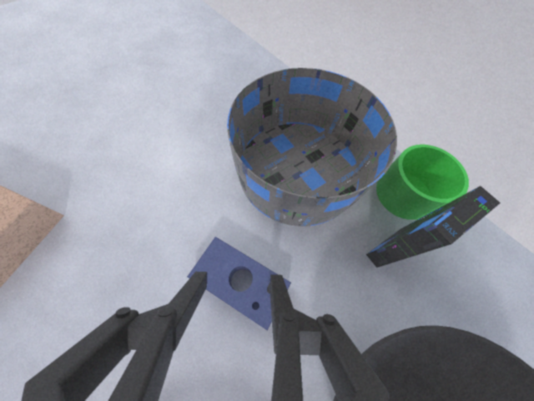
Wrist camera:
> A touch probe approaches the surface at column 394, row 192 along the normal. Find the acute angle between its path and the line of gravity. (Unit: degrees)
89 deg
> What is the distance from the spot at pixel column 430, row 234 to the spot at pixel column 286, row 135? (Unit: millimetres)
179 mm
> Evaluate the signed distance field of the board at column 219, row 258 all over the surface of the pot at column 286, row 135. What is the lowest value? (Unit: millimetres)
44 mm
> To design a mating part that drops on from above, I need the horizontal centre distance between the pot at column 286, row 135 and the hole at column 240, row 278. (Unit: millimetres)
130 mm
